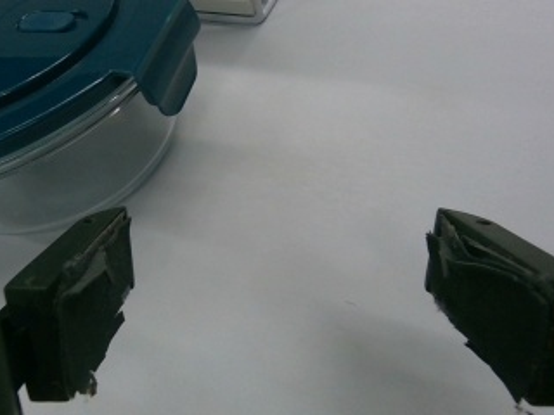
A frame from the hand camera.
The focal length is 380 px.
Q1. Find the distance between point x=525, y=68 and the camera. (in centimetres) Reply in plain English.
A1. I'd estimate 20.3 cm.

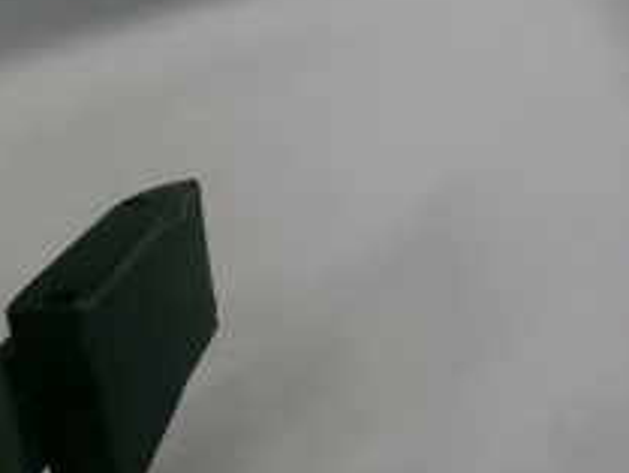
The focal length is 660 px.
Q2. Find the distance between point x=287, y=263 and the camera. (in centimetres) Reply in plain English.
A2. I'd estimate 15.8 cm.

